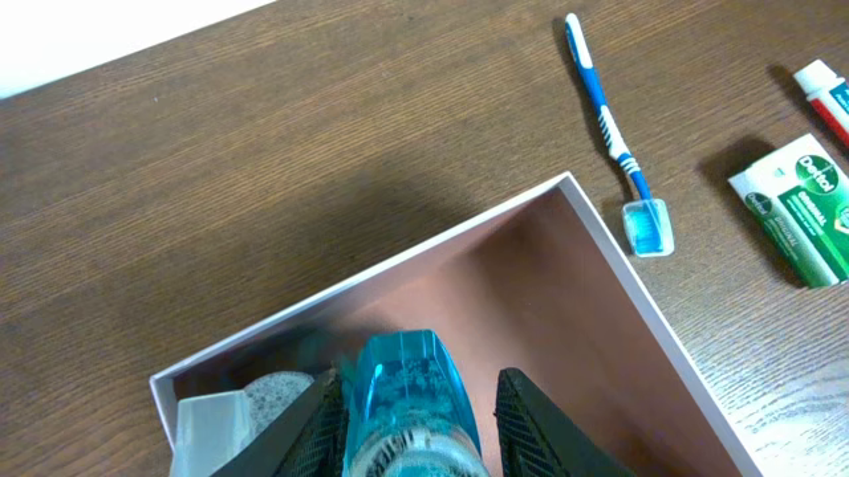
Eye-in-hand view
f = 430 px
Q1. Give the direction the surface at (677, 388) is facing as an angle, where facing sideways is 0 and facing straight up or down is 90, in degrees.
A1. 3

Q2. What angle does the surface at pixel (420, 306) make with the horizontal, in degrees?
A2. 0

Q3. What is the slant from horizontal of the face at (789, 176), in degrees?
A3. 3

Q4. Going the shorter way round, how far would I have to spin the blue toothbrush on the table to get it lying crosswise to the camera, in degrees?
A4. 80

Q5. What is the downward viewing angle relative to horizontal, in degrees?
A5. 74

